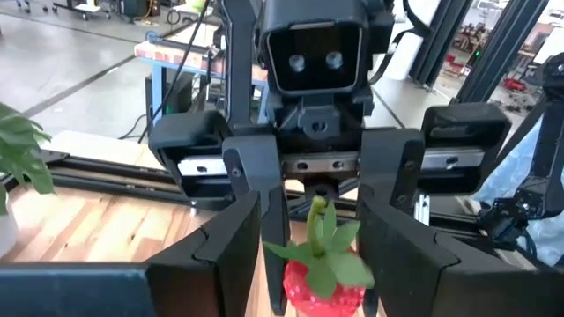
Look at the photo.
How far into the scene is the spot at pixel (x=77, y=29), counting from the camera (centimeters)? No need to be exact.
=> approx. 436 cm
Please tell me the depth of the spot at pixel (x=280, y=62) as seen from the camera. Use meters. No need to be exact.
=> approx. 0.14 m
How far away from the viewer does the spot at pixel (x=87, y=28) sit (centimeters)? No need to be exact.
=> approx. 446 cm
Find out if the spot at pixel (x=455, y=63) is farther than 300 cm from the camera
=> yes
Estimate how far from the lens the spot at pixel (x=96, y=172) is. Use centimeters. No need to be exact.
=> approx. 56 cm
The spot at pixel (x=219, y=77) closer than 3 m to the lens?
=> yes
